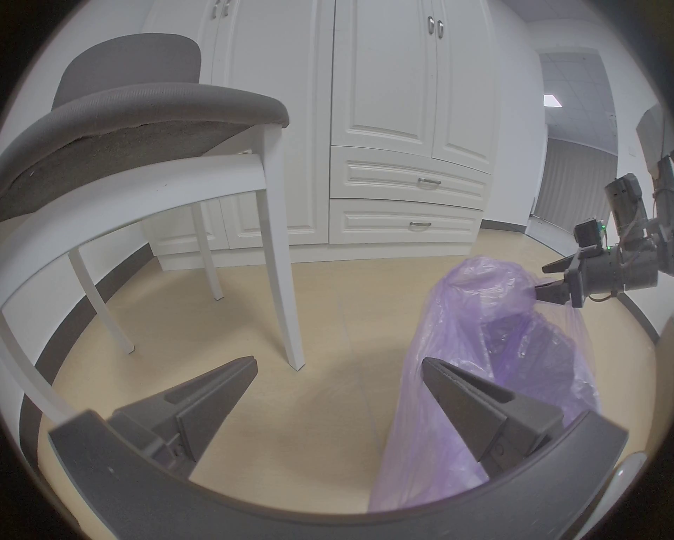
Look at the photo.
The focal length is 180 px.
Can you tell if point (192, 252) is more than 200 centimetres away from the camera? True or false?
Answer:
False
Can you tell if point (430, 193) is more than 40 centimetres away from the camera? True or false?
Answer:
True
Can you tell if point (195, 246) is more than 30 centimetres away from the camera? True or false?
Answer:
True
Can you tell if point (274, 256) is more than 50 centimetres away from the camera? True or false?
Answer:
False
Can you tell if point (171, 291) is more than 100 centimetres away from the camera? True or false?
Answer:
False
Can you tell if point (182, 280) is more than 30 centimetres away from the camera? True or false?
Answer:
True
